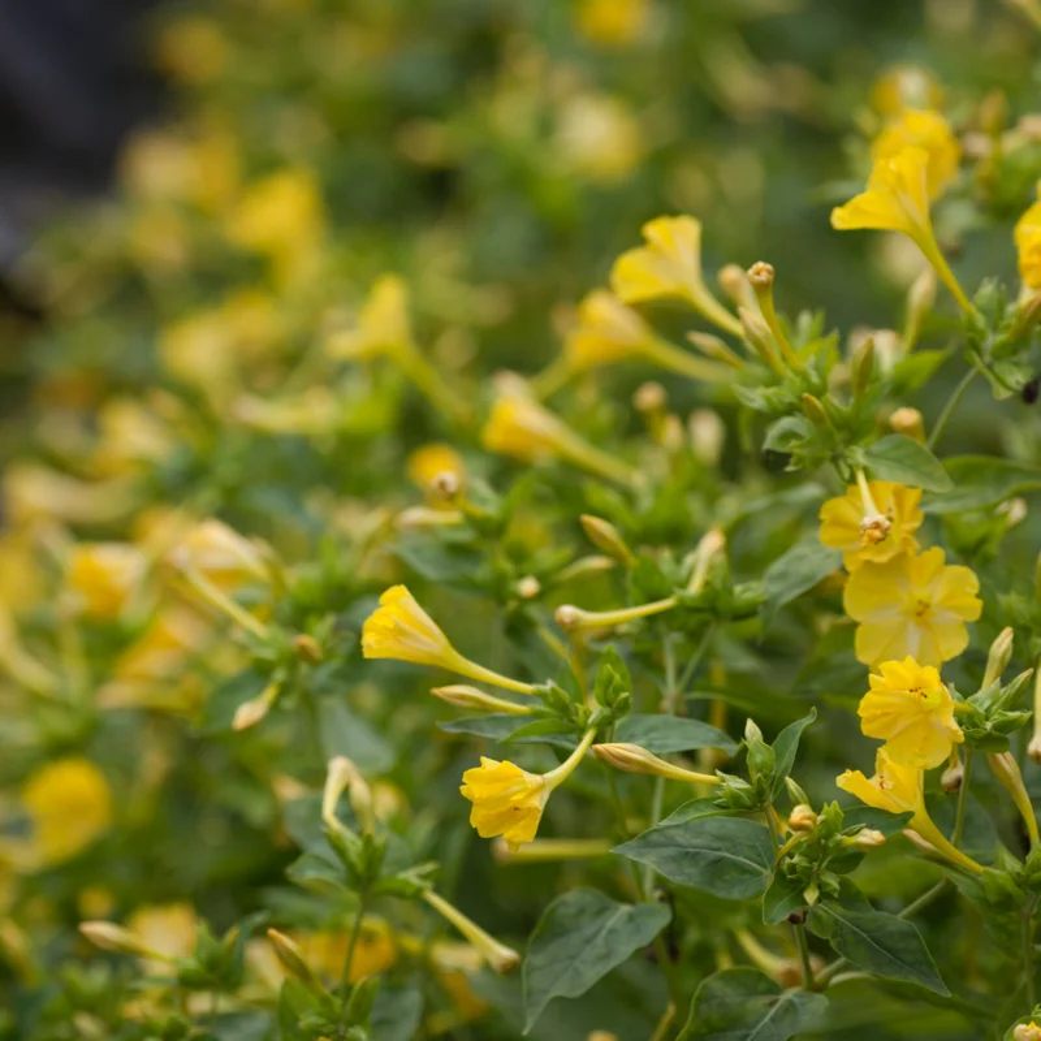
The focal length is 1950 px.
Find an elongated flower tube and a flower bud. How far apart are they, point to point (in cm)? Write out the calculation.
Elongated flower tube: at (420, 640), depth ≈ 48.8 cm
Flower bud: at (478, 700), depth ≈ 47.4 cm
Difference in the image plane ≈ 2.0 cm
Depth difference = 48.8 − 47.4 = 1.4 cm
Straight-line distance = √(difference in the image plane² + depth difference²) = √(2.0² + 1.4²) = 2.4 cm
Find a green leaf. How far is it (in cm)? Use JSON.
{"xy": [708, 855], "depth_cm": 44.9}
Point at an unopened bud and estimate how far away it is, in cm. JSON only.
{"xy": [647, 763], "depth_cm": 45.2}
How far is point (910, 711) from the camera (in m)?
0.434
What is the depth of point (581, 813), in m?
0.582
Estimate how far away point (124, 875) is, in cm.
63.7
